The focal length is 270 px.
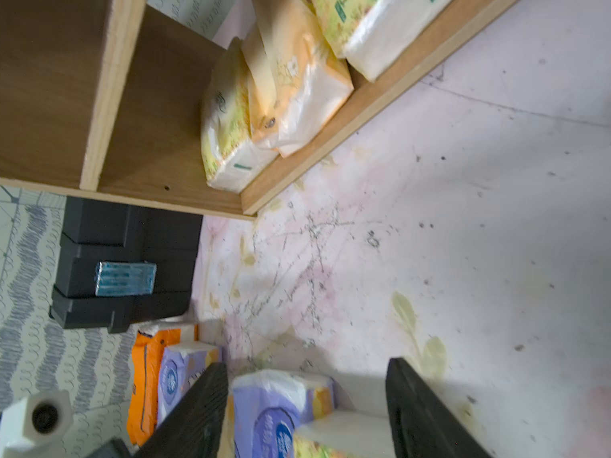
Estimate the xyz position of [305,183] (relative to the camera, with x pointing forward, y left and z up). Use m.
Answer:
(0.274, 0.000, 0.043)

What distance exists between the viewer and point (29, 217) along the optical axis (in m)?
0.500

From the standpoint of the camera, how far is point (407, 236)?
187mm

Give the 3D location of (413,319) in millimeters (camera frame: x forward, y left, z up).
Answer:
(178, -71, -55)

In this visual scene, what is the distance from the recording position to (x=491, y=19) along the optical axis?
0.151 meters

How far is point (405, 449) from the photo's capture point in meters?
0.086

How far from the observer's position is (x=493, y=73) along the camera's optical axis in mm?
156

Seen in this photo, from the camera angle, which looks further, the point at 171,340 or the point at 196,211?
the point at 171,340

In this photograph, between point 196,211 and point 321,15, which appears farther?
point 196,211

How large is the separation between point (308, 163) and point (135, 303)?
35.1cm

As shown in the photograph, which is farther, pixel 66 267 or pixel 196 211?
pixel 66 267

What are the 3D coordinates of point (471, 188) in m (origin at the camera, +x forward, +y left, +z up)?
(0.159, -0.098, 0.023)

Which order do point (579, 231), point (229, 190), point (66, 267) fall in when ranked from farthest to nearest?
1. point (66, 267)
2. point (229, 190)
3. point (579, 231)

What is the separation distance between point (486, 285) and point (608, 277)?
1.81 inches

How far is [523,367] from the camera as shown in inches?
5.32

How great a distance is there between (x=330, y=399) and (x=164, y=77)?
0.359 metres

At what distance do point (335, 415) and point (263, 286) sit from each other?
5.81 inches

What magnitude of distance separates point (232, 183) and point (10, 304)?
0.495m

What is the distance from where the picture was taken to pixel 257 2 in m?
0.227

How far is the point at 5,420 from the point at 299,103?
0.288 m

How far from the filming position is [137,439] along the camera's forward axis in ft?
1.245

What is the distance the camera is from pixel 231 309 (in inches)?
14.33

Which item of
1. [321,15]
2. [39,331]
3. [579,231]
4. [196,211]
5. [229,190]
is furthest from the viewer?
[39,331]
